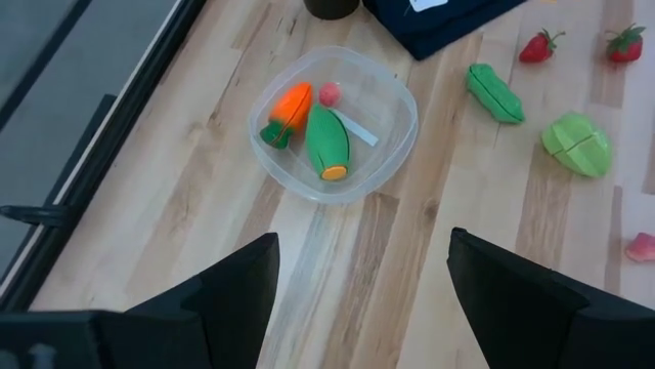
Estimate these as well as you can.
EE-frame vertical error the orange carrot at <289, 110>: up 0.9 centimeters
gripper approach distance the orange carrot at <289, 110>: 29.3 centimeters
sideways alignment to the orange carrot at <289, 110>: left 5.9 centimeters
